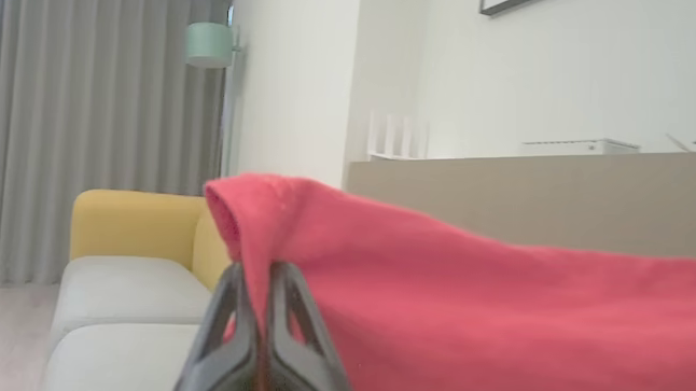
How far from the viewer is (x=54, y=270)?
319.4 cm

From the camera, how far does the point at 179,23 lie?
355.5 centimetres

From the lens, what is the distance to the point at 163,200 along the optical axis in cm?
266.1

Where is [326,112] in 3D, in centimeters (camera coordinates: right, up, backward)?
(-8.7, 32.0, -208.2)

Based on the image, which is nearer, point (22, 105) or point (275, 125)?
point (275, 125)

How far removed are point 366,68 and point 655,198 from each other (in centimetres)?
118.7

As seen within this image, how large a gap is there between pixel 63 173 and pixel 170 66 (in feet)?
3.388

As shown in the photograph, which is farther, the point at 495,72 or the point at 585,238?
the point at 495,72

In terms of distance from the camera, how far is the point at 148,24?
345.9 cm

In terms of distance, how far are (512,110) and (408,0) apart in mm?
652

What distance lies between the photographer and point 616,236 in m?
0.975

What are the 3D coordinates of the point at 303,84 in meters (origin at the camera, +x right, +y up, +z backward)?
(-0.202, 0.485, -2.347)

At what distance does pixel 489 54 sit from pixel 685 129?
0.676 metres

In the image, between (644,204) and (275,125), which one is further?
(275,125)

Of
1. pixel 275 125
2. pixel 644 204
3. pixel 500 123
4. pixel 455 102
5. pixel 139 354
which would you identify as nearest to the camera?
pixel 644 204

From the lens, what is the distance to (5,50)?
304.6cm

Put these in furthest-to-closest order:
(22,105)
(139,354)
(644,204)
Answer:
(22,105) → (139,354) → (644,204)

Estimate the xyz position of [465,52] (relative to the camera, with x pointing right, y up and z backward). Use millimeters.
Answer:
(373, 463, -1833)

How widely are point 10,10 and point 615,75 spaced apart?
3.336 m

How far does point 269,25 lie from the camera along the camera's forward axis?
2.887 meters

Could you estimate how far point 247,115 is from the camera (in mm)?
3126

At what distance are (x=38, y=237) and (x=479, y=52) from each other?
2.879m

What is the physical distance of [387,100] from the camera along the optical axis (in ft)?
6.463
